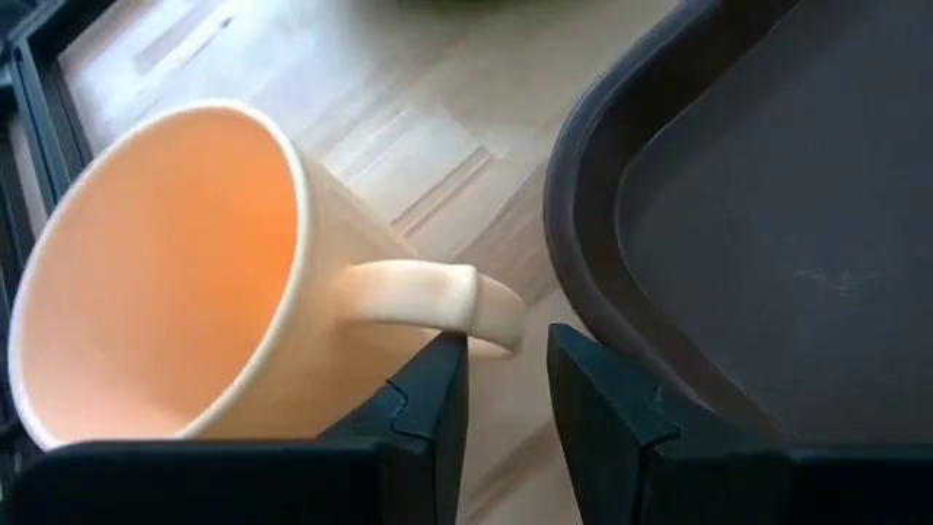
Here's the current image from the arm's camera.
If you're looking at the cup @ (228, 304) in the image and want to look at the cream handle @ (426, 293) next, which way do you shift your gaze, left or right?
right
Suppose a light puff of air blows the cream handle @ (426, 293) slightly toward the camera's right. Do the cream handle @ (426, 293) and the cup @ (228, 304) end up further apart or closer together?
further apart
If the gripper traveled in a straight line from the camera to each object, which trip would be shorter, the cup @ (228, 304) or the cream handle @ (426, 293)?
the cream handle
